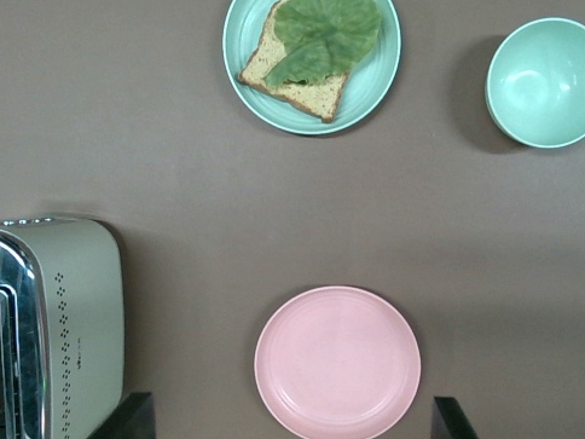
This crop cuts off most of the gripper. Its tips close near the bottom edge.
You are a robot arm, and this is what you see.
Query: How far to the left or right of where the gripper is pointing is the pale pink plate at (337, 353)?
Result: right: 2.6 centimeters
Query: Tool tip moves 20 centimeters along its heading. Still short of the pale pink plate afterwards? Write 1 for yes and 0 for no.
Result: 1
